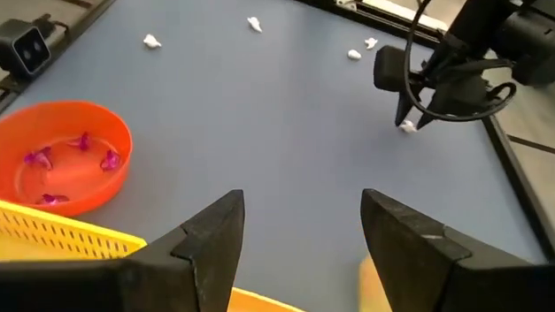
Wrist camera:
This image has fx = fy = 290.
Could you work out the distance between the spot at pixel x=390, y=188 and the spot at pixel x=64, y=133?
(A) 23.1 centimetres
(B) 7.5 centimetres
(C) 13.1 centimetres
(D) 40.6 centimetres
(D)
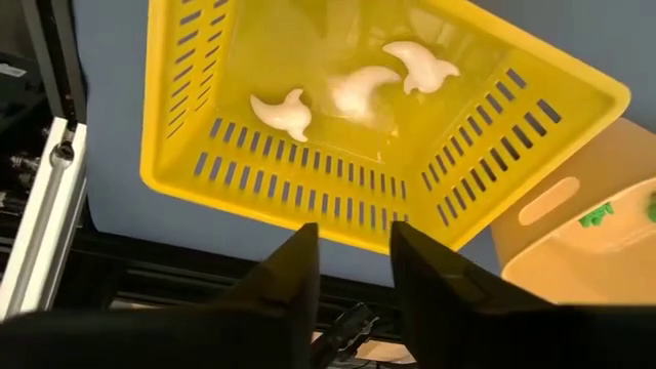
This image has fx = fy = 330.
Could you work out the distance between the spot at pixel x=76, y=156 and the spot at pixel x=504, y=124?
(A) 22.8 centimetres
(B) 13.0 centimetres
(A)
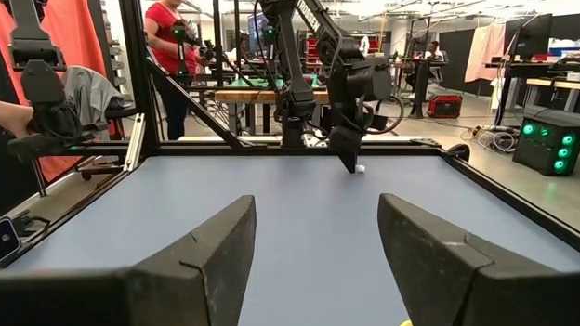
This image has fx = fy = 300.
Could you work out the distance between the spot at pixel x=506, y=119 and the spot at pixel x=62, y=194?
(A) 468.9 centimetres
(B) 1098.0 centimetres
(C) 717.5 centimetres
(A)
